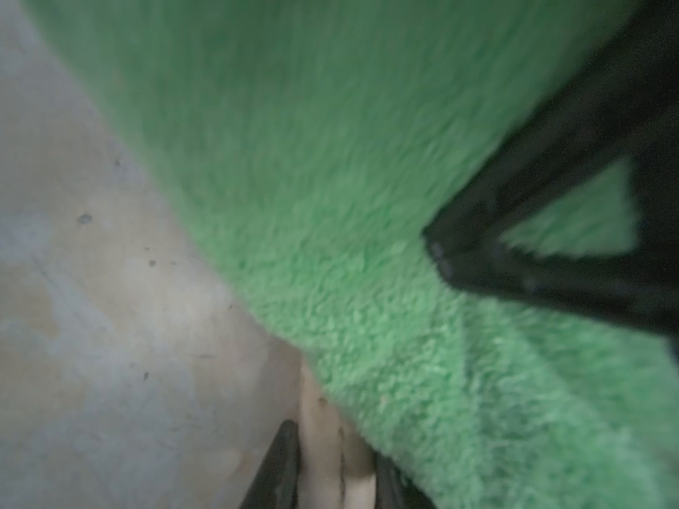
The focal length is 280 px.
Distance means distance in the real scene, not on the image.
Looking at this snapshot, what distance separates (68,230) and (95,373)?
38 millimetres

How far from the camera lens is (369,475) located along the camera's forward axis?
0.075m

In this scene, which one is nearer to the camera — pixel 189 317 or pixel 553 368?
pixel 553 368

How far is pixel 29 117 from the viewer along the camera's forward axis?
75 millimetres

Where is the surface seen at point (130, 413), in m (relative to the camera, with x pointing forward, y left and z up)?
(0.075, 0.059, -0.042)

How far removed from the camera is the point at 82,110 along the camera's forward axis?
3.17 inches

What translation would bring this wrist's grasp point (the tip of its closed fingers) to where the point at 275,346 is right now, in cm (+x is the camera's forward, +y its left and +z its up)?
(0.1, 1.7, 2.6)

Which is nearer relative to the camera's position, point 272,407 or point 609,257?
point 609,257

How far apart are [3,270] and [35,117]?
39 millimetres

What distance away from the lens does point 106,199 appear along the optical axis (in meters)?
0.080

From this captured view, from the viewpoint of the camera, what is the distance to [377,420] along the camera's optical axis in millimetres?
69

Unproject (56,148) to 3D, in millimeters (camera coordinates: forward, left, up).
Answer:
(77, 79, 27)

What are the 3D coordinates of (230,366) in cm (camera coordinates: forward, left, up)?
(8.7, 3.5, -3.3)

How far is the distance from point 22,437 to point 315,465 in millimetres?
74

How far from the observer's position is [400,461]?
0.066m

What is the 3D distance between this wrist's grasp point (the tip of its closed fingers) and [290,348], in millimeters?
28

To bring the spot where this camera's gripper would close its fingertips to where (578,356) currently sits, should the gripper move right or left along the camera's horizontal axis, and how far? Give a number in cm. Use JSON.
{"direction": "right", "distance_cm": 5.4}

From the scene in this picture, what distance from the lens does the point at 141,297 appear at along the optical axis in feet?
0.263

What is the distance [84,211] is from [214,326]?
0.047 meters

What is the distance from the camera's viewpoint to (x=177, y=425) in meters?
0.079

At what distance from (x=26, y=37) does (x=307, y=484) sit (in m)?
0.139

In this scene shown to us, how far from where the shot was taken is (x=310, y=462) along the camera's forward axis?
76 millimetres
